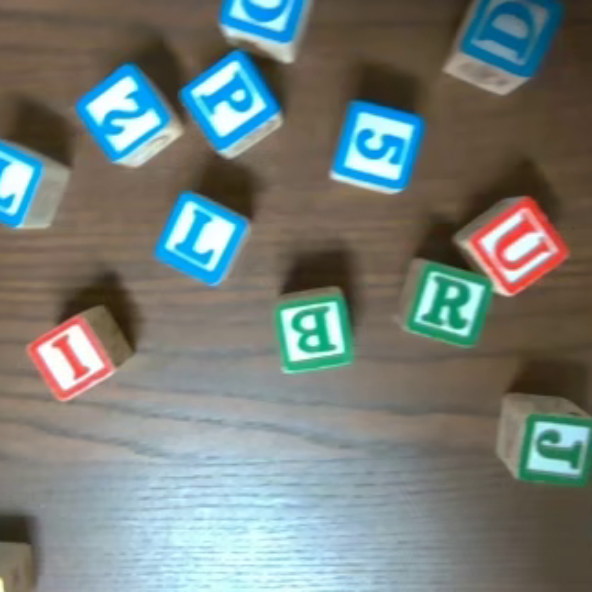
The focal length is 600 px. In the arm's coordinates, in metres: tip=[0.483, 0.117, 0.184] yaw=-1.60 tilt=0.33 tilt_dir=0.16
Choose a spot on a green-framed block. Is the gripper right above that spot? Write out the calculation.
Green-framed block: pixel (314, 336)
Going straight down, the gripper lands at: (300, 360)
Offset right in the picture ≈ 0.006 m
Offset up in the picture ≈ 0.011 m
Picture right, in the arm's axes = (cos(yaw), sin(yaw)) = (cos(-1.60), sin(-1.60)) = (-0.029, -1.000)
Picture up, in the arm's axes = (-sin(yaw), cos(yaw)) = (1.000, -0.029)
Move = offset right · picture right + offset up · picture up = 0.006 · (-0.029, -1.000) + 0.011 · (1.000, -0.029) = (0.011, -0.006) m
Goal = tip + move = (0.483, 0.117) + (0.011, -0.006) = (0.494, 0.111) m
Length of the move = √(0.011² + (-0.006)²) = 0.013 m
Lined up (within 0.02 m)? 0.013 < 0.02, so yes
